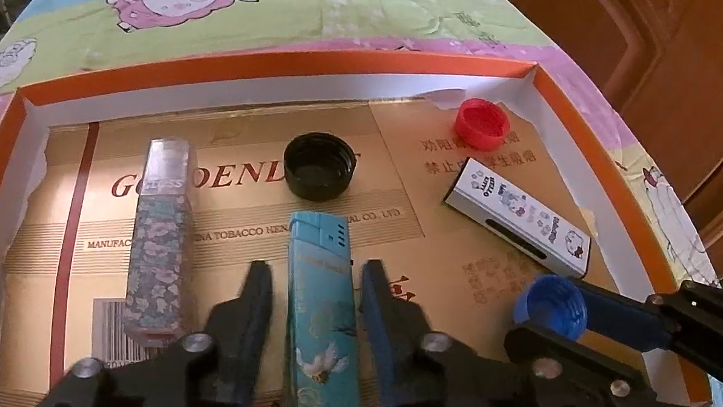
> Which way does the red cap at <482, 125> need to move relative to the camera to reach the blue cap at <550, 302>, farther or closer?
closer
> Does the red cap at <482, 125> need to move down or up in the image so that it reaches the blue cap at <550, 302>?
down
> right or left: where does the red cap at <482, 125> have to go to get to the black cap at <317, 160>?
left
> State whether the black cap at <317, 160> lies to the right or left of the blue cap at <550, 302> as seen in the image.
left
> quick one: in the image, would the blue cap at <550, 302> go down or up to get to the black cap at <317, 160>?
up
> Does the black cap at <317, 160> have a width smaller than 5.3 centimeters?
yes
